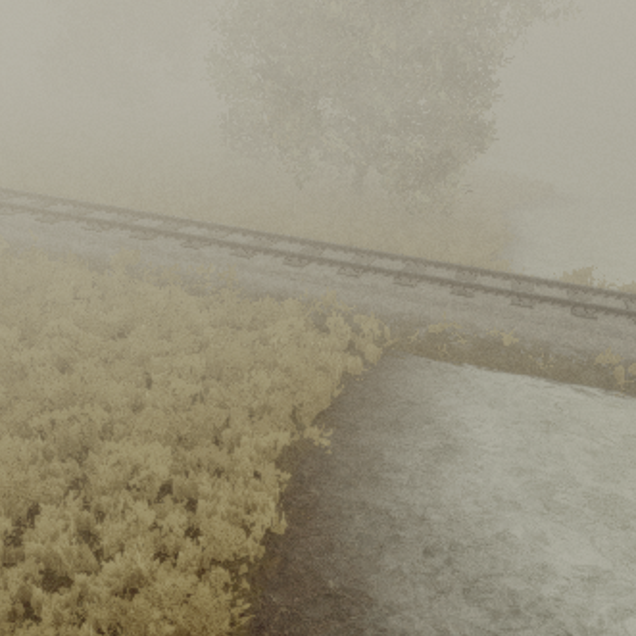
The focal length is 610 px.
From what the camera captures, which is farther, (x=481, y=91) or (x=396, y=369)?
(x=481, y=91)

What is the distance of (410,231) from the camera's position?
21888mm

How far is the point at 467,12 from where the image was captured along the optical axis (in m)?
21.5

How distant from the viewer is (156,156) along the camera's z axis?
105 ft

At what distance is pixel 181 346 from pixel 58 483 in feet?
13.6

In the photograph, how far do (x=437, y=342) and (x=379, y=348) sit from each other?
60.0 inches

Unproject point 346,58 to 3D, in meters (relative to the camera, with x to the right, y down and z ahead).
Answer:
(0.98, -8.00, 21.24)

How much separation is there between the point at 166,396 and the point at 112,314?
3.46m

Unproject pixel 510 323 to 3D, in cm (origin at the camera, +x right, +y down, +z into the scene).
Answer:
(429, 21, 1367)

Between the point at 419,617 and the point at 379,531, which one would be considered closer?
the point at 419,617

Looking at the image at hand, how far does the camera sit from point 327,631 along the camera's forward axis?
19.3 ft

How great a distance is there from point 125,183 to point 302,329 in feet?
51.8

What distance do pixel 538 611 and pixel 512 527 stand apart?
1496 mm

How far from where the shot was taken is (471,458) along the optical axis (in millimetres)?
9389

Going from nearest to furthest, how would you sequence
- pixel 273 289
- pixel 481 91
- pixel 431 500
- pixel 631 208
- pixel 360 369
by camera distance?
1. pixel 431 500
2. pixel 360 369
3. pixel 273 289
4. pixel 481 91
5. pixel 631 208

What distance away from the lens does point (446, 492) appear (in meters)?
8.42

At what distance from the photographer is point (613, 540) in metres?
7.83

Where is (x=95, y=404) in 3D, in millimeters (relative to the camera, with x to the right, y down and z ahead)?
(-3041, 1235, 8454)

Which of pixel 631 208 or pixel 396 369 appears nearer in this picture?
pixel 396 369

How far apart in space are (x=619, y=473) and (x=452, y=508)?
3.34m

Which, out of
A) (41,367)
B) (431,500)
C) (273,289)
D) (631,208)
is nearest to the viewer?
(431,500)

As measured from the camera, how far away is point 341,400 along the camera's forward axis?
10.7 m

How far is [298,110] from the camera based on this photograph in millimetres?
23601
